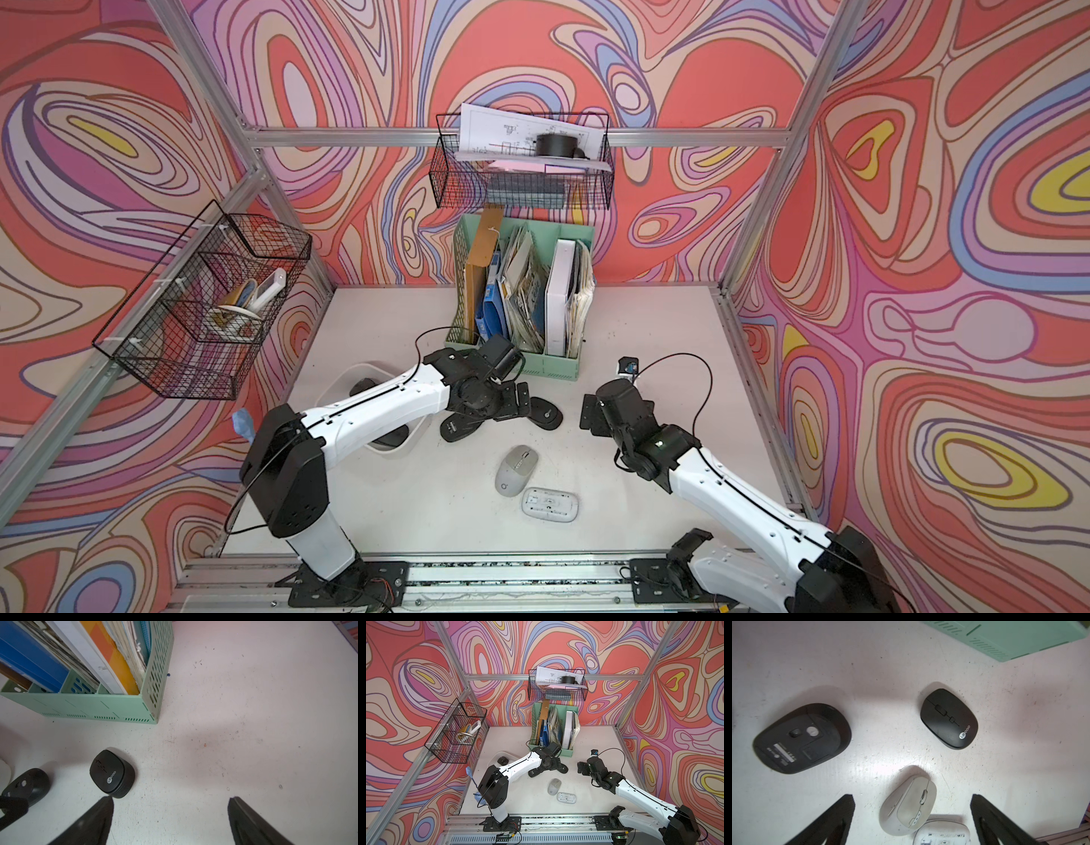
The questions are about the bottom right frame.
1. teleop here, will the grey mouse at 908,807 fit between the pads at 2.7 cm open? Return a boolean.
false
2. Between the upside-down black mouse at 801,739 and the grey mouse at 908,807, which is at greater depth? Tell me briefly.
Looks like the grey mouse.
3. Depth estimate for the upside-down white mouse at 943,833, please. [centimeters] Answer in a sentence.
The camera is 21.5 cm from the upside-down white mouse at 943,833.
